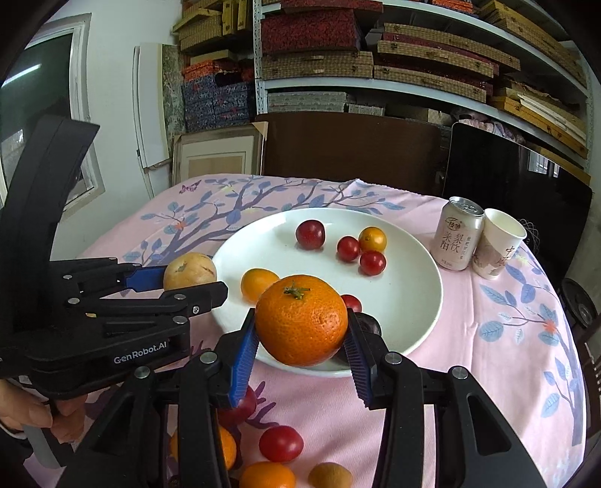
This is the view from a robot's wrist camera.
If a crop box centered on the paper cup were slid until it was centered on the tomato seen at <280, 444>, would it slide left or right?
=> left
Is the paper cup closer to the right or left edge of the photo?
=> right
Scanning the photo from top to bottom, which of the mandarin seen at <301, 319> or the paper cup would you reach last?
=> the mandarin
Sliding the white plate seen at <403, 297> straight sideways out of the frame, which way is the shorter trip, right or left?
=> right
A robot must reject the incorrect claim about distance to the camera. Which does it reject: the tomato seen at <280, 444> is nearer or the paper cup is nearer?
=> the paper cup is nearer
